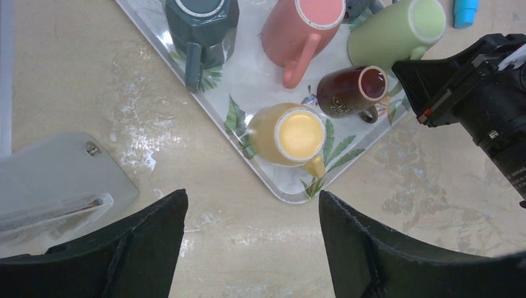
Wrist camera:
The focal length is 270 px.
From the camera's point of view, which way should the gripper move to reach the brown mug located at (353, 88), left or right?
right

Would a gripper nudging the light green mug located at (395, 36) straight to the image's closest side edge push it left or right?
right

